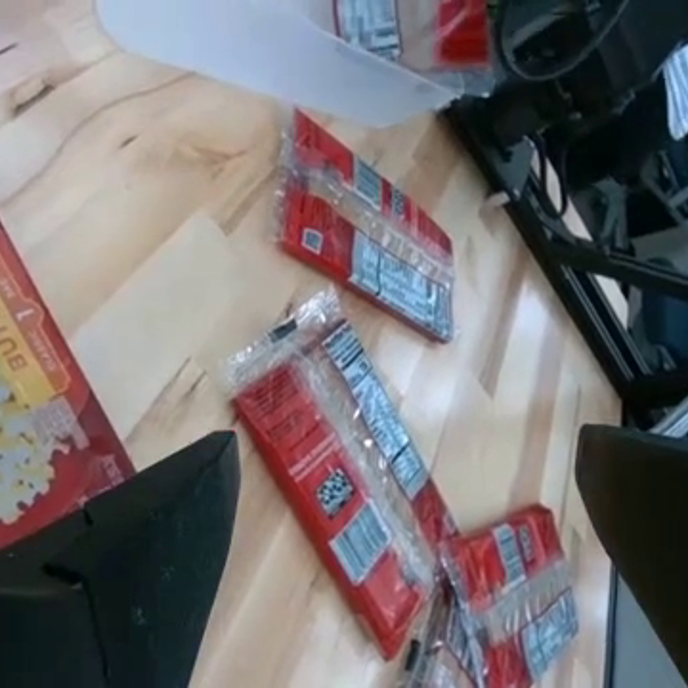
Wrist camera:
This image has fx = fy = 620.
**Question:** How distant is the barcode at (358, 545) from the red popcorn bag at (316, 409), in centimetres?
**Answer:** Roughly 7.6 cm in a straight line.

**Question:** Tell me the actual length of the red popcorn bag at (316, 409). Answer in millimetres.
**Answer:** around 179 mm

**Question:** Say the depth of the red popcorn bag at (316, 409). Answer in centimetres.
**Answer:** The red popcorn bag at (316, 409) sits about 33.9 cm away.

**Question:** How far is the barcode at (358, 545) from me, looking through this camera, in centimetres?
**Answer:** It's about 33.1 cm away.

